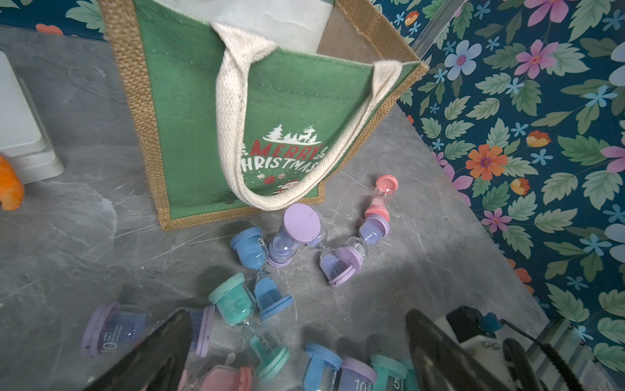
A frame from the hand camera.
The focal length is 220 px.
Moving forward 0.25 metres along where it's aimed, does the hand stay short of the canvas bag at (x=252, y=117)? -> No.
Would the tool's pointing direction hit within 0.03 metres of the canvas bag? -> No.
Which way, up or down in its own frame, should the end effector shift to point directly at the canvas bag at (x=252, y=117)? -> Up.
